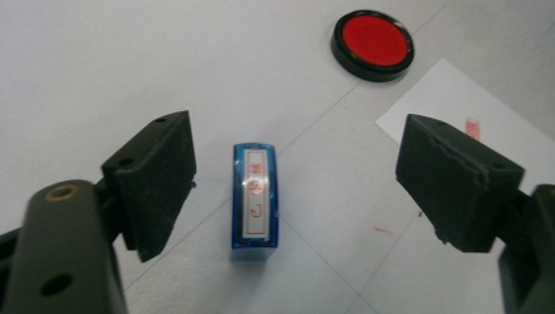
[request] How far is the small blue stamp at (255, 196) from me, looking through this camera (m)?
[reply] roughly 0.129m
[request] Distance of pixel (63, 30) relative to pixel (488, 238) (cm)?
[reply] roughly 27.8cm
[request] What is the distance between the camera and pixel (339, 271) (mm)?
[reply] roughly 164mm
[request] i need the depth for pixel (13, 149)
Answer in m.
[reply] roughly 0.167m
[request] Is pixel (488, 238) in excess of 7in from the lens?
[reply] no
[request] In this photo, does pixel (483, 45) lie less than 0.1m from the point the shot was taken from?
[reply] no
